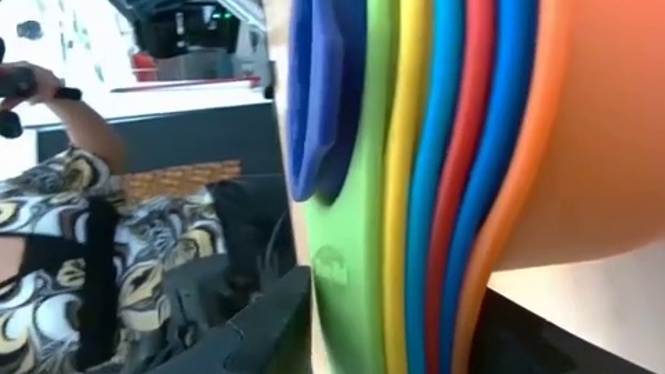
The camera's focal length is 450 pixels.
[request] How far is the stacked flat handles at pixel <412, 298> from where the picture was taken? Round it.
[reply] 0.07 meters
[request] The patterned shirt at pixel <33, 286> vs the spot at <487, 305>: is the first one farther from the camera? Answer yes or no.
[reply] yes
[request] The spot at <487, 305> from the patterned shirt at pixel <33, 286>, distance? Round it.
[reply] 0.72 meters
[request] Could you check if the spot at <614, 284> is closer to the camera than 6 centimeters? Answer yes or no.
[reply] no
